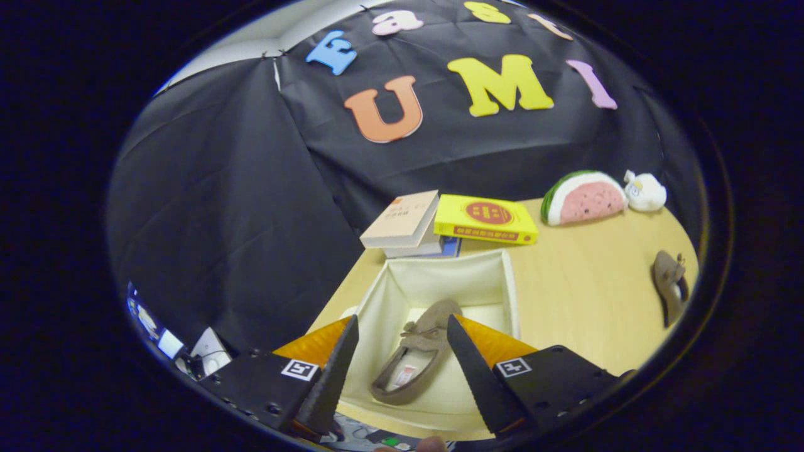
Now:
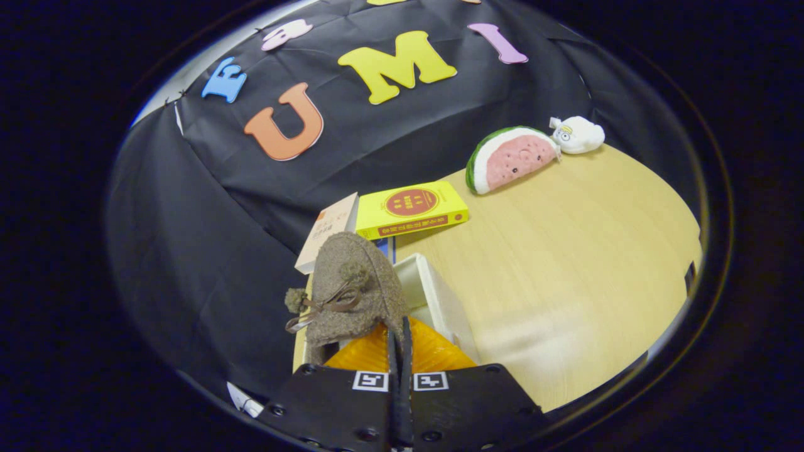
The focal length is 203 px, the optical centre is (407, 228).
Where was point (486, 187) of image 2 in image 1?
[558, 219]
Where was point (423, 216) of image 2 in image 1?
[497, 227]
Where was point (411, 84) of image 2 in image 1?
[510, 106]
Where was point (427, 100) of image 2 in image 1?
[521, 125]
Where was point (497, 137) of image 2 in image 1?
[578, 176]
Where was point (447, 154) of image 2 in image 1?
[527, 180]
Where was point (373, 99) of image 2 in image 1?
[473, 110]
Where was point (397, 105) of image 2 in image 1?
[493, 122]
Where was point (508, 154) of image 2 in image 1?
[585, 194]
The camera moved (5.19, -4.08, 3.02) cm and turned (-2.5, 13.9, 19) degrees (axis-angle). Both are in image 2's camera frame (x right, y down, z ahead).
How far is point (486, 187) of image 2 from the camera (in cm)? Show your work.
Match in image 1: (558, 219)
Lens distortion: too large to triangulate
Estimated depth ≈ 49.5 cm
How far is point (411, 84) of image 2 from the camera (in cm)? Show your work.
Match in image 1: (510, 106)
Lens distortion: too large to triangulate
Estimated depth ≈ 54.2 cm
